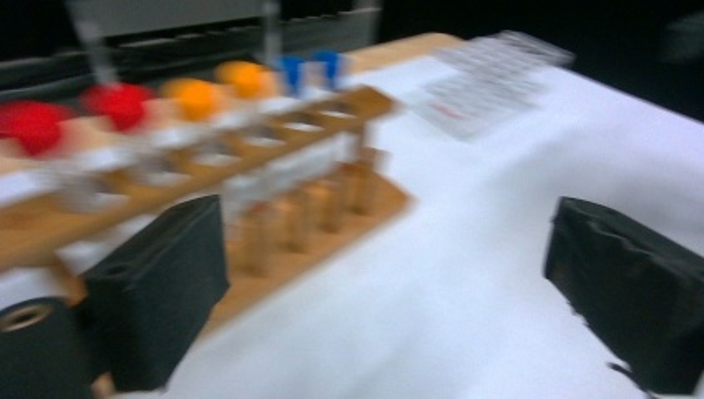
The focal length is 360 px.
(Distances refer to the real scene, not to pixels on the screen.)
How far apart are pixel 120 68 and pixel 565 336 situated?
6.573ft

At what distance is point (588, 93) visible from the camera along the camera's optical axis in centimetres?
51.9

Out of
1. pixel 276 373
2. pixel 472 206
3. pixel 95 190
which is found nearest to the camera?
pixel 95 190

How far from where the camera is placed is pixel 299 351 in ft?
0.691

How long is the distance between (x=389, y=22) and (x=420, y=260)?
1.477 m

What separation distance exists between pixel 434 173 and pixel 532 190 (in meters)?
0.095

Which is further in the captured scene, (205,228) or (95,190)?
(95,190)

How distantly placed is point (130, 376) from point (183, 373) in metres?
0.157

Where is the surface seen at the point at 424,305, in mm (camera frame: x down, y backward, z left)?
(70, -242, -48)

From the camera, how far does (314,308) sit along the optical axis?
23.1 cm

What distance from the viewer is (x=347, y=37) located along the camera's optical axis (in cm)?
227.3

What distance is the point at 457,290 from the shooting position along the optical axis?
25.2 centimetres

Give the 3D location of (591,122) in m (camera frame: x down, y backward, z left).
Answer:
(-0.100, -0.459, -0.307)

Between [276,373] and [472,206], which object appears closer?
[276,373]

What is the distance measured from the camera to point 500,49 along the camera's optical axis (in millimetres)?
419

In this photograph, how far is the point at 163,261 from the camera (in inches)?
2.57

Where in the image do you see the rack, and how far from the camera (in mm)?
[274,157], 208 mm

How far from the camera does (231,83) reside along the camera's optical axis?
0.182 meters
